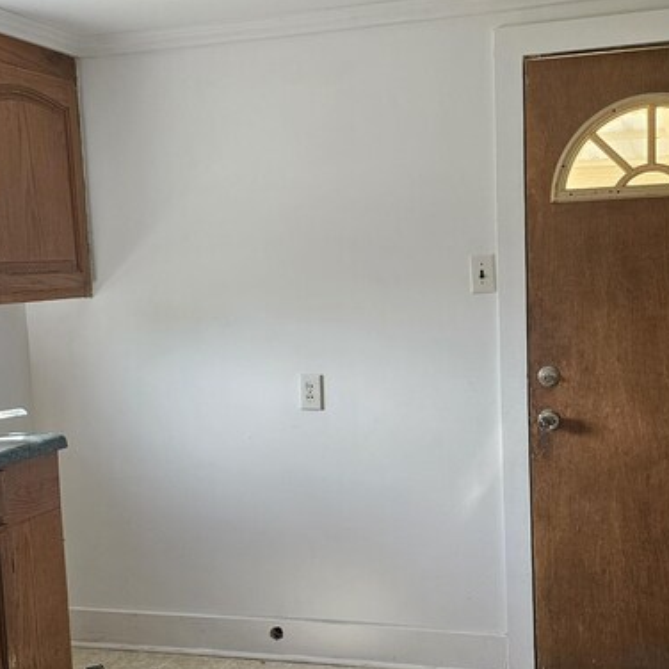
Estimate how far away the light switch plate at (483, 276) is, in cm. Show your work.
Endpoints: (482, 254), (484, 294)
Actual span ≈ 12.9 cm
Span in the image = √((484 − 482)² + (294 − 254)²) = 40 px
Focal length ≈ 1010 px
Distance from the camera = focal length × actual span / span in the image = 1010 × 12.9 / 40 = 325.7 cm
